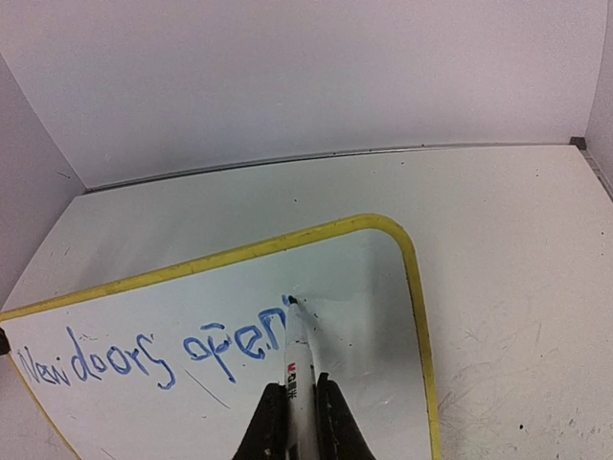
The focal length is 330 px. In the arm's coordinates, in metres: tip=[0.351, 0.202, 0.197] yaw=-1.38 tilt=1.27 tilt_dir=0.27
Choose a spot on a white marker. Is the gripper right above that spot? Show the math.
White marker: at (302, 370)
Going straight down, the gripper lands: below the image
Gap right in the image ≈ 0.000 m
Gap up in the image ≈ 0.008 m
Image right, in the arm's axes = (cos(yaw), sin(yaw)) = (cos(-1.38), sin(-1.38)) = (0.190, -0.982)
Image up, in the arm's axes = (-sin(yaw), cos(yaw)) = (0.982, 0.190)
Move = gap right × image right + gap up × image up = 0.000 × (0.190, -0.982) + 0.008 × (0.982, 0.190) = (0.008, 0.002) m
New position = tip + move = (0.351, 0.202) + (0.008, 0.002) = (0.359, 0.204) m
Distance to move = √(0.008² + 0.002²) = 0.008 m
Lined up (within 0.02 m)? 0.008 < 0.02, so yes
